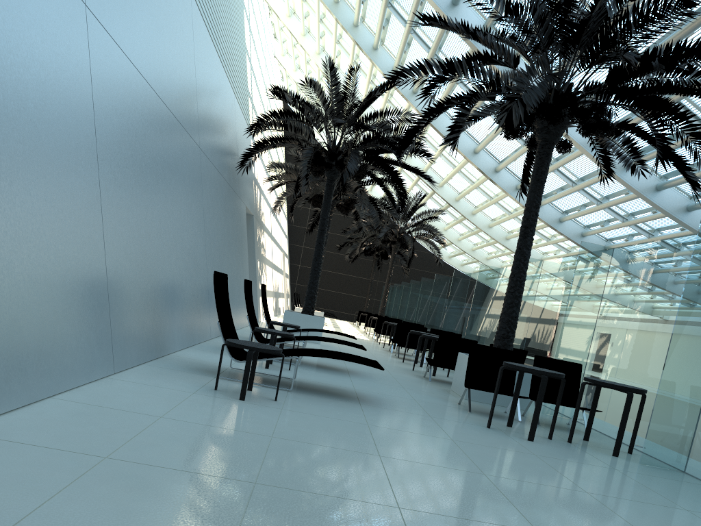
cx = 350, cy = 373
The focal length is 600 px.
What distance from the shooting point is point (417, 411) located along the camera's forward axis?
6.97 metres

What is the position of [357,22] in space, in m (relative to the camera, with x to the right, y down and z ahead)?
(0.21, -11.47, 19.46)

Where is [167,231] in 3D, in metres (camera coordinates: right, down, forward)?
(-2.40, -1.88, 7.83)

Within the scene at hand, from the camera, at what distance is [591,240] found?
21.0 metres

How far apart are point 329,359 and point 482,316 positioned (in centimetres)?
518

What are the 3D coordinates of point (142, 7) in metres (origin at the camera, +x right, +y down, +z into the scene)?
(-2.45, -4.31, 7.02)

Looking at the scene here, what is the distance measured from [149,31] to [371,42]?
14.6m

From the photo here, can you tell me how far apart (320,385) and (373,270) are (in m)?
29.4

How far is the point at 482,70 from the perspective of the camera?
899 centimetres

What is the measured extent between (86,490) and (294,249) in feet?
122

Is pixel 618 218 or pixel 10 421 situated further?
pixel 618 218

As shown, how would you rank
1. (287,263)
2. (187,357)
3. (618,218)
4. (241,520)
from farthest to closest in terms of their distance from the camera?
(287,263) → (618,218) → (187,357) → (241,520)

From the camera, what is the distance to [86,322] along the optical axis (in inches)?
198

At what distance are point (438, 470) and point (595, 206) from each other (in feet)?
53.9

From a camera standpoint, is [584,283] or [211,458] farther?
[584,283]

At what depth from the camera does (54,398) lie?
4.33 m

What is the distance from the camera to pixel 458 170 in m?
23.1

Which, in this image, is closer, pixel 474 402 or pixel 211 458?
pixel 211 458

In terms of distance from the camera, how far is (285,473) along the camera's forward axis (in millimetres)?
3603

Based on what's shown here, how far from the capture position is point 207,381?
20.6ft

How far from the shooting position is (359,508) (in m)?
3.24

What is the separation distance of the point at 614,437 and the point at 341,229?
32.9 meters

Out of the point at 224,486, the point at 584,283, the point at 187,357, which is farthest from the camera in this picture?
the point at 584,283
